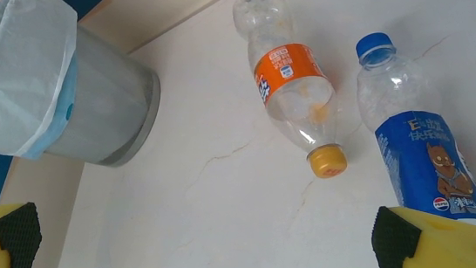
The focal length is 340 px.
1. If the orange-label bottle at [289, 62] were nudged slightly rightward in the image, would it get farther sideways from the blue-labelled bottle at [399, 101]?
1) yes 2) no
2
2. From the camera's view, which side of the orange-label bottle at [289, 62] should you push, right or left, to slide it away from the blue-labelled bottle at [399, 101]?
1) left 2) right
2
